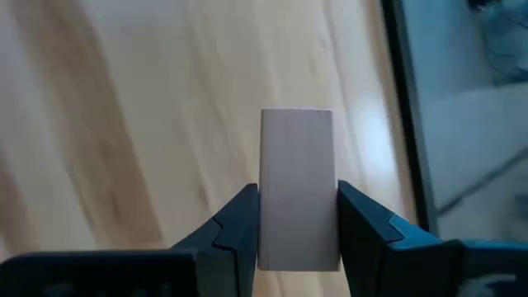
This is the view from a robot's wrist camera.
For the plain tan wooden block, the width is 28 mm.
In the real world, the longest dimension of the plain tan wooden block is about 59 mm.
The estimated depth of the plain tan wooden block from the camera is 94 mm.
